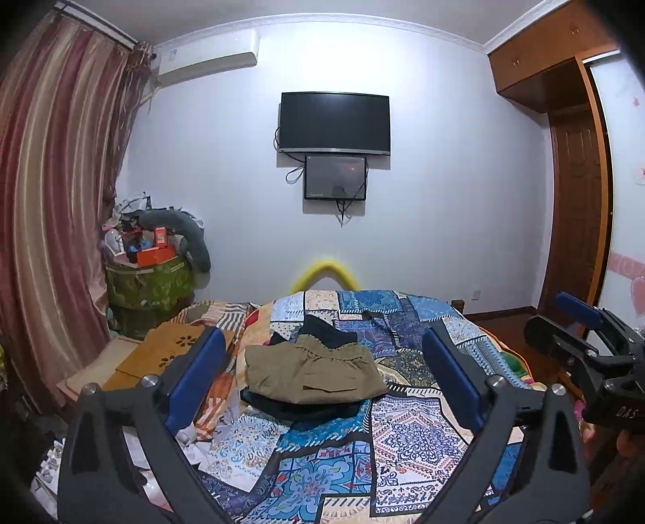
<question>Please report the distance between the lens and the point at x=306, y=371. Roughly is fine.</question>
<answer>approx. 521 millimeters</answer>
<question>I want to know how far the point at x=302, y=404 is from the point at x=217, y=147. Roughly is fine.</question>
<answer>approx. 1673 millimeters</answer>
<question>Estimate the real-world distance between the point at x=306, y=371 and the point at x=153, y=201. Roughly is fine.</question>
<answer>approx. 1813 millimeters</answer>
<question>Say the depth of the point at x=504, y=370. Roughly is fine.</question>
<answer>approx. 502 millimeters</answer>
